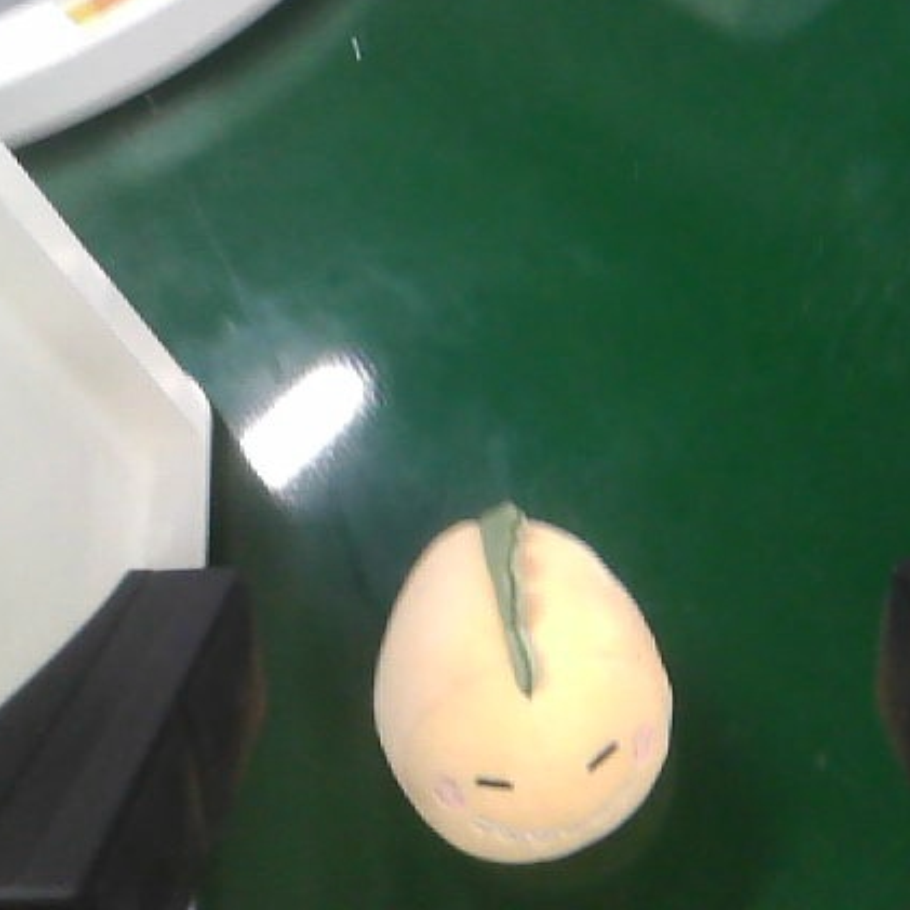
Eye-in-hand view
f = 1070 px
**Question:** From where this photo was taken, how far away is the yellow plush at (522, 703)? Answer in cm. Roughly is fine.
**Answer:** About 26 cm

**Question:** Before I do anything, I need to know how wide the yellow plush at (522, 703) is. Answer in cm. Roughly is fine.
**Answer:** About 7 cm

